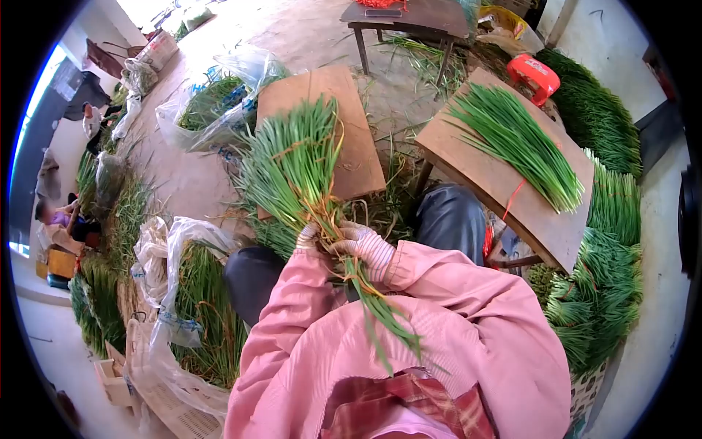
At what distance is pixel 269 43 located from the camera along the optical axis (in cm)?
141.4

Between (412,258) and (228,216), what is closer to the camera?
(412,258)

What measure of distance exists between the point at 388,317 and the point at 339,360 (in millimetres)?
119

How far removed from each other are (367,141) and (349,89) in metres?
0.226

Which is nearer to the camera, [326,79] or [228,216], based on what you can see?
[326,79]

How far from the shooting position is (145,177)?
127.2cm

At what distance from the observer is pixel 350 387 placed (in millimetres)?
156

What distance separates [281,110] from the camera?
0.621 m

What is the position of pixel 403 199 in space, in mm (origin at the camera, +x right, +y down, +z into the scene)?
(202, -94, 907)

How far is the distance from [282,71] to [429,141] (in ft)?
2.196

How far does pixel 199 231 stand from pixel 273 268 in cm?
31.5

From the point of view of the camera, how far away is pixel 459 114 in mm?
528

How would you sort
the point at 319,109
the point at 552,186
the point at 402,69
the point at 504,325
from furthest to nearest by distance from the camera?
the point at 402,69 > the point at 319,109 > the point at 552,186 > the point at 504,325

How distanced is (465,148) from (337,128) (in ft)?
1.156

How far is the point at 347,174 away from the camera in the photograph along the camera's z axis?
57.4 centimetres

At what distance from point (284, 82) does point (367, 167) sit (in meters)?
0.516

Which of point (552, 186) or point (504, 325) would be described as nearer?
point (504, 325)

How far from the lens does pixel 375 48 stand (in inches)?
47.26

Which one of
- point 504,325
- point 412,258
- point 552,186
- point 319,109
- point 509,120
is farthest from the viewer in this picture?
point 319,109

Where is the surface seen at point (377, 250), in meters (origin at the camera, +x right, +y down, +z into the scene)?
(0.041, 0.049, 0.389)

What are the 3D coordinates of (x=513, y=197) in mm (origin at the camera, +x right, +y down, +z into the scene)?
(405, -64, 463)

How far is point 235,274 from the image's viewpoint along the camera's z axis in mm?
443

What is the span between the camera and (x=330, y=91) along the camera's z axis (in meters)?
0.662
